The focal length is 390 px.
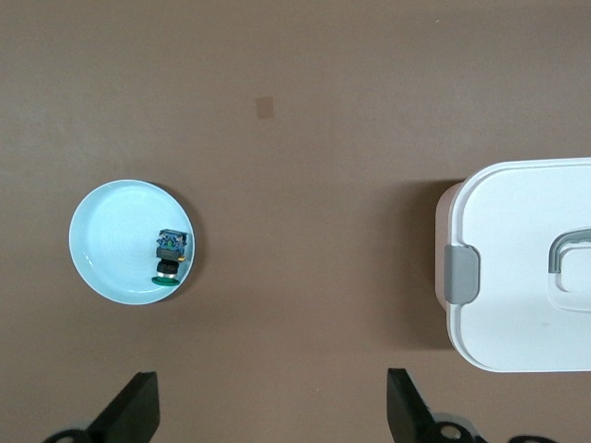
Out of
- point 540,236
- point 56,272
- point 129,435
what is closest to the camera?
point 129,435

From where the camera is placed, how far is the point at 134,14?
54.6cm

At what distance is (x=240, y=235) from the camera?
574 millimetres

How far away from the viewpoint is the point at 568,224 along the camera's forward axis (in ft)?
1.330

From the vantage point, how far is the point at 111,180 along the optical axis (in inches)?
22.54

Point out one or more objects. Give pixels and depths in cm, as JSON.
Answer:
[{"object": "box", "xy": [536, 256], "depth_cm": 41.1}]

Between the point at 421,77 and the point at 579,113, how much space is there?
0.229 m

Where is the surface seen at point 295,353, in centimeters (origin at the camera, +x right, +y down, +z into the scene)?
(-0.1, 20.4, 59.0)

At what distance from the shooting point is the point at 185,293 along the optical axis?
0.586 m

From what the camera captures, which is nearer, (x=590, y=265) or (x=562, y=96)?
(x=590, y=265)

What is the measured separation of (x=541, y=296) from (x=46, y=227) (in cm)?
67.1

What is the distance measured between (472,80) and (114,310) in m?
0.627

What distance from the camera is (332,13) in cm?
53.8

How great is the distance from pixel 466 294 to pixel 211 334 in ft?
1.226

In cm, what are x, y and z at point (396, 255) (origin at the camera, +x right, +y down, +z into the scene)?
(15.0, 5.1, 56.9)

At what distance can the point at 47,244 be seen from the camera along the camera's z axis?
58.6 cm

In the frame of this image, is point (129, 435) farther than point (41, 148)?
No

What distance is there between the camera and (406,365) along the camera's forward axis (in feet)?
1.919
